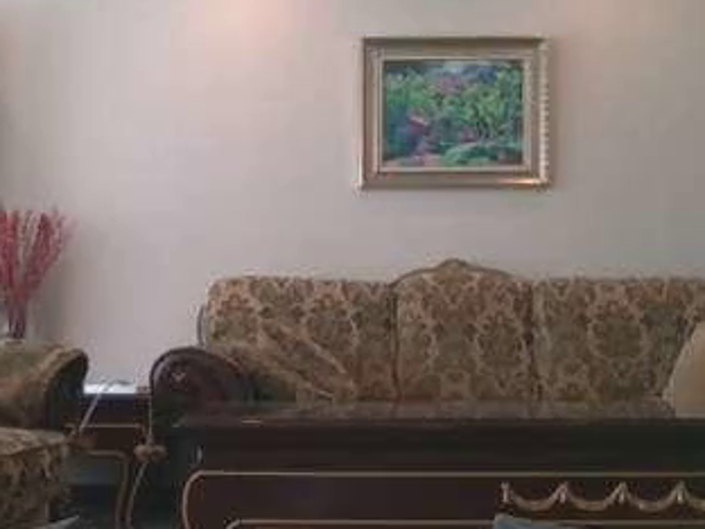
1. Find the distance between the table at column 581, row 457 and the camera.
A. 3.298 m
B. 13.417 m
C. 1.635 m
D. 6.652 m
C
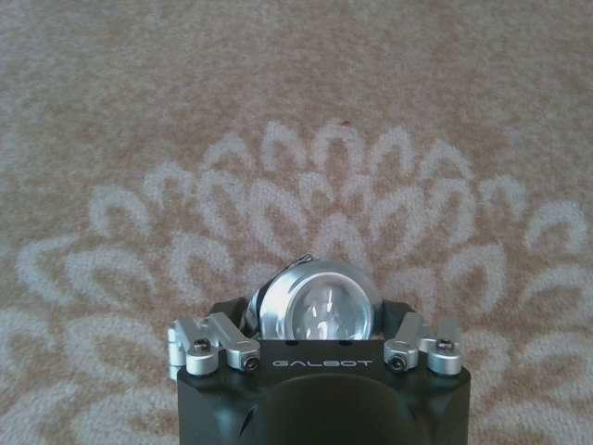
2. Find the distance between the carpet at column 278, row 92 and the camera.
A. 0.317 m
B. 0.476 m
A
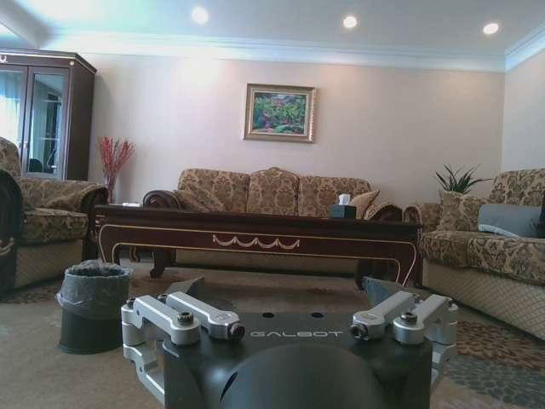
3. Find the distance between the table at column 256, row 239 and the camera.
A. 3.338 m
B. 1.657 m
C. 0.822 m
B
